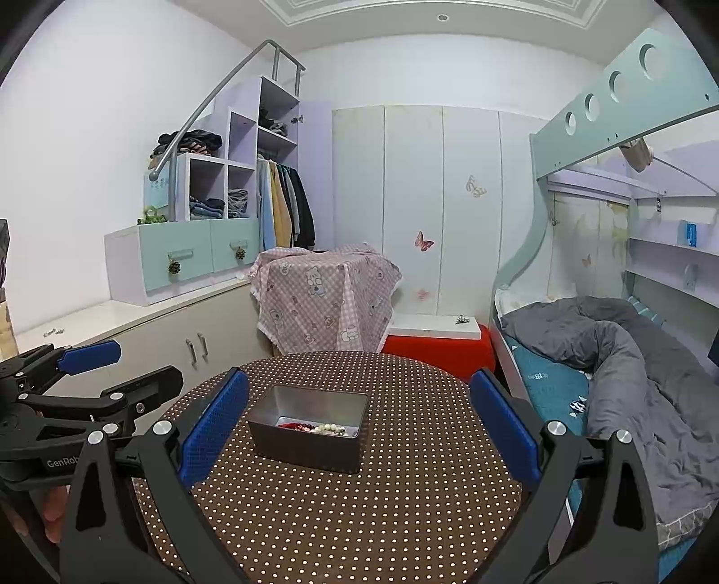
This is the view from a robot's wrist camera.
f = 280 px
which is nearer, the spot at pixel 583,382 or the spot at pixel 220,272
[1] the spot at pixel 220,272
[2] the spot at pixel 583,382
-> [2]
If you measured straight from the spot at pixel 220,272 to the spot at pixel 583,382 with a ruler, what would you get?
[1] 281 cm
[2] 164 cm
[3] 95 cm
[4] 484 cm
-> [2]
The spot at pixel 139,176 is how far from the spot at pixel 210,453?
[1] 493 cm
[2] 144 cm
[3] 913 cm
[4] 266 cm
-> [2]
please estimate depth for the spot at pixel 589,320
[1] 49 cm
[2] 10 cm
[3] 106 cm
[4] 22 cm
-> [3]
